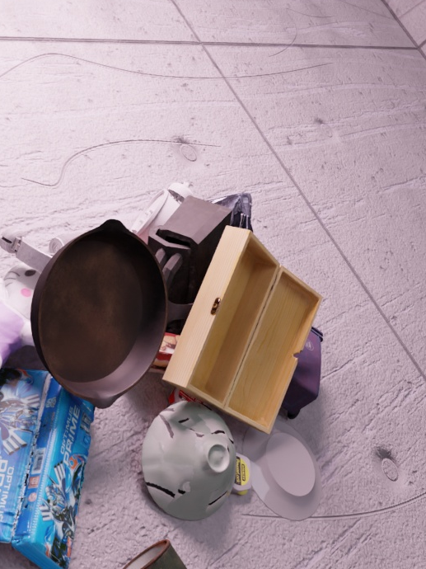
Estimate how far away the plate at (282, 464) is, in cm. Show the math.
Edge pixels: (276, 420), (304, 519)
True size ≈ 16.9 cm
Size in the image = sqrt((304 - 276)^2 + (519 - 420)^2) = 103 px
Focal length ≈ 760 px
Distance = focal length * true size / size in the image = 760 * 16.9 / 103 = 124.7 cm
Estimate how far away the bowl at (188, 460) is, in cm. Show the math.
Edge pixels: (188, 401), (188, 520)
True size ≈ 17.1 cm
Size in the image = 520 - 401 = 119 px
Distance = focal length * true size / size in the image = 760 * 17.1 / 119 = 109.2 cm
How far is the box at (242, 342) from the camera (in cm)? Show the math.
Edge pixels: (254, 234), (187, 394)
True size ≈ 26.8 cm
Size in the image = sqrt((254 - 187)^2 + (394 - 234)^2) = 173 px
Distance = focal length * true size / size in the image = 760 * 26.8 / 173 = 117.7 cm
